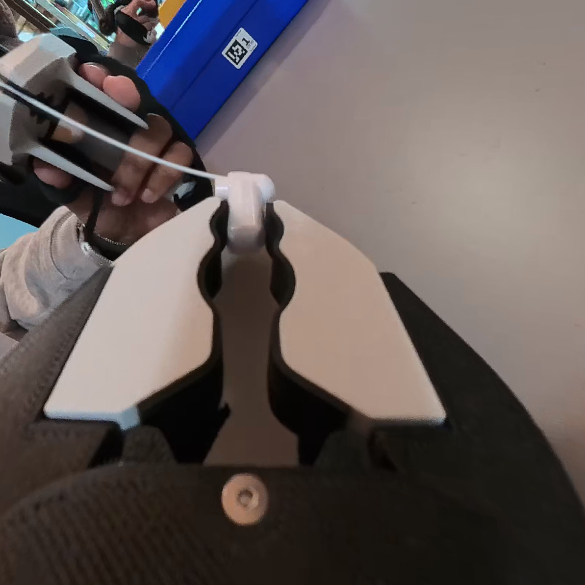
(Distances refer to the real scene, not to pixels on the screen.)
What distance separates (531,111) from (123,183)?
8.22 inches

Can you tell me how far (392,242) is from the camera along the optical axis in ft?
0.65

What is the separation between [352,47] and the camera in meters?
0.32

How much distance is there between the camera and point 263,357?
22.6 centimetres

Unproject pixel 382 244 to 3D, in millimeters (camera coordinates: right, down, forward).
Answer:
(43, -27, 203)

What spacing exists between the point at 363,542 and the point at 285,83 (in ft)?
1.36

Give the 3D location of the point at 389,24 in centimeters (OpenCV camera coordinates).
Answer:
(7.7, -21.6, 29.2)

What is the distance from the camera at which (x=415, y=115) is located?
8.88 inches

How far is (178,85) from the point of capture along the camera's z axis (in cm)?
44.5

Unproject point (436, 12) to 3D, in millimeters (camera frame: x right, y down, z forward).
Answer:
(99, -197, 257)

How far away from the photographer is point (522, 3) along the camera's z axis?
0.675 ft

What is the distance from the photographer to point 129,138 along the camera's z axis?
20.6cm

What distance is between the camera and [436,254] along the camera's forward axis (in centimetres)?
17.9

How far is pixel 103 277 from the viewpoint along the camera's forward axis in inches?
3.51

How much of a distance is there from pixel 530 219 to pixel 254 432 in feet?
0.50
